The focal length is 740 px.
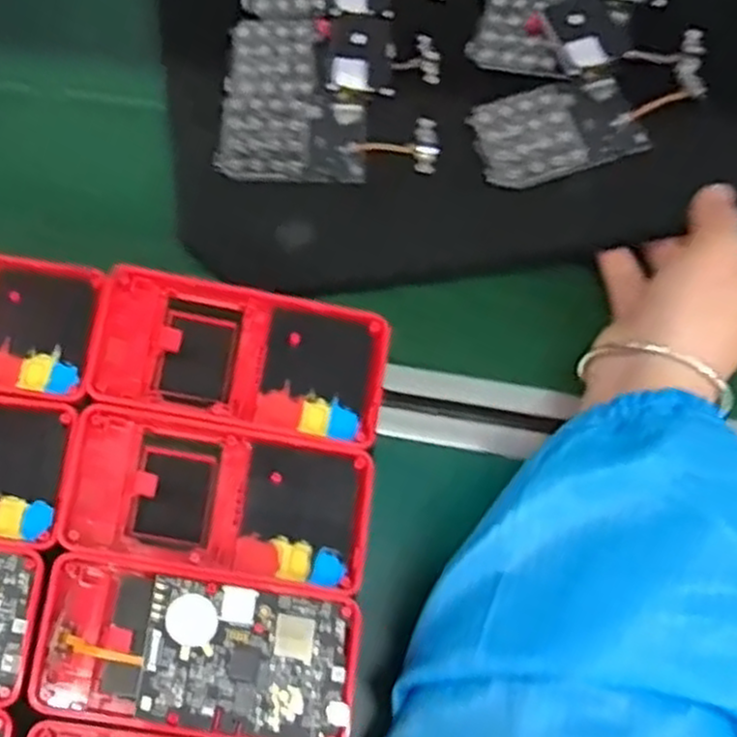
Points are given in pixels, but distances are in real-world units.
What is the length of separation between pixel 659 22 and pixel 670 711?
14.63 inches

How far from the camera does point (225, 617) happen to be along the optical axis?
0.897ft

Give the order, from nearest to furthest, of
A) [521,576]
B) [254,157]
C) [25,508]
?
[25,508], [521,576], [254,157]

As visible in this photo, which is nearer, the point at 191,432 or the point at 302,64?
the point at 191,432

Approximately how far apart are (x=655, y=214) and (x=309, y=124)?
18.8cm

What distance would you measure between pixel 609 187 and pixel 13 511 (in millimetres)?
342

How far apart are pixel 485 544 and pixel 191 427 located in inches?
5.20

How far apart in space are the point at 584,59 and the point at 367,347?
23.4 centimetres

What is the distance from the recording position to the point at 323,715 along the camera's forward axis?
0.268m

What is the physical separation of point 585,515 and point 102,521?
7.52 inches

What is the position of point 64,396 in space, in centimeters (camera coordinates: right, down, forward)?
(-12.7, 1.1, 29.4)

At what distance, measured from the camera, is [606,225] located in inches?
17.37

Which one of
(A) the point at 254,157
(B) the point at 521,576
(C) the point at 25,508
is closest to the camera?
(C) the point at 25,508

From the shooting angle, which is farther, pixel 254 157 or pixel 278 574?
pixel 254 157

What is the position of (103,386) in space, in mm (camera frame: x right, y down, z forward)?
(-109, 8, 293)

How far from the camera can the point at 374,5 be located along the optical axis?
19.23 inches

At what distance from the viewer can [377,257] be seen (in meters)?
0.427

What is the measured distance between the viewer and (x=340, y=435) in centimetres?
31.6

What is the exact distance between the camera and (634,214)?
44.1 cm

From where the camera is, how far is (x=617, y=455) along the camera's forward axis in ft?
1.036

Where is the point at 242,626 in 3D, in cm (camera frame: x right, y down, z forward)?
(-4.9, 10.1, 27.4)

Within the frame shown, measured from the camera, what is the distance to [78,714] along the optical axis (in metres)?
0.243
